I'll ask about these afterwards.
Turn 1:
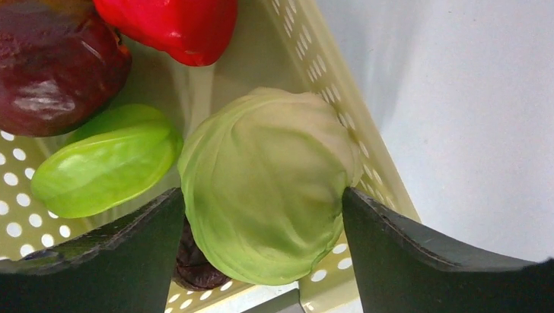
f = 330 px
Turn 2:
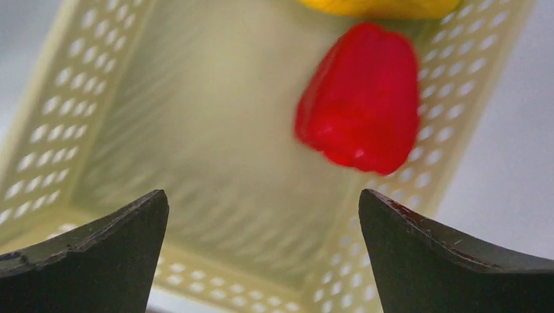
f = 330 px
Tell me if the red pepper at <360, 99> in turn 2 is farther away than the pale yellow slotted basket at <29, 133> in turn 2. yes
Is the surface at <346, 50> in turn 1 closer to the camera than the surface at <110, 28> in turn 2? no
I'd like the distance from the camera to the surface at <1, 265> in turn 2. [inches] 2.3 inches
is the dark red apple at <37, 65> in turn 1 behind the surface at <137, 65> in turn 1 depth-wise no
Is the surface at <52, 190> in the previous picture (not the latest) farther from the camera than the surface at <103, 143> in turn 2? no
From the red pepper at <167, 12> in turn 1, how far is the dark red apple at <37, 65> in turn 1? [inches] 2.8 inches
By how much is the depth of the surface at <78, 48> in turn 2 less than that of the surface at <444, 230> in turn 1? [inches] 3.0 inches
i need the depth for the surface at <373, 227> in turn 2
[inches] 5.1 inches
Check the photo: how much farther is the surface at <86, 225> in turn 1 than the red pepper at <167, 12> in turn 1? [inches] 3.2 inches
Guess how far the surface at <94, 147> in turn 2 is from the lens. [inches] 8.6 inches
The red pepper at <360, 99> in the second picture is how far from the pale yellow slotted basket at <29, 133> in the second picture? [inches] 6.6 inches
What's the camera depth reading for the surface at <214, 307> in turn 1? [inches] 7.3 inches
